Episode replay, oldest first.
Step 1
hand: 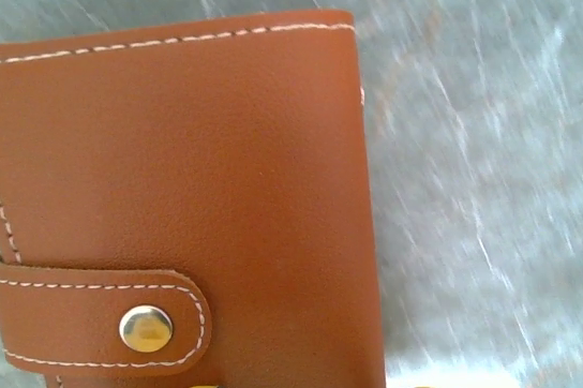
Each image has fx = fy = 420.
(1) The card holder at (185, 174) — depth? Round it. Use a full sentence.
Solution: Seen from the camera, the card holder at (185, 174) lies at a depth of 8 cm.
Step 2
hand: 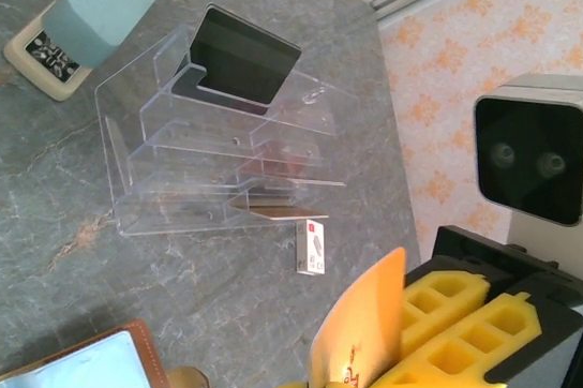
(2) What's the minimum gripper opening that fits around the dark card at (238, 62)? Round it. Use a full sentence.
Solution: The breadth of the dark card at (238, 62) is about 5 cm.
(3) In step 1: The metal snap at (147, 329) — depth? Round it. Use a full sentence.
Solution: Judging by eye, the metal snap at (147, 329) is 8 cm from the camera.
